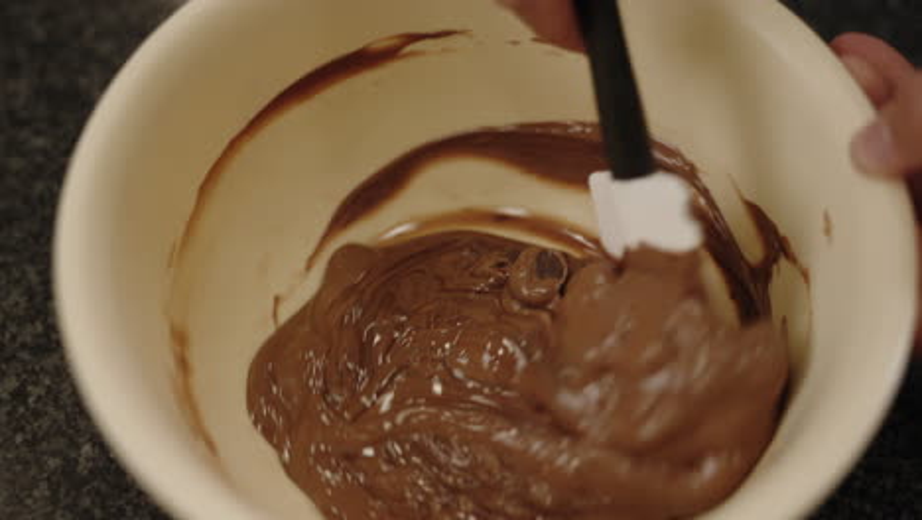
what depth is the white silicone spatula head seen at (645, 213) at
approx. 55.2 cm

Would you mind estimating how wide the white silicone spatula head seen at (645, 213) is?
approx. 4.3 cm

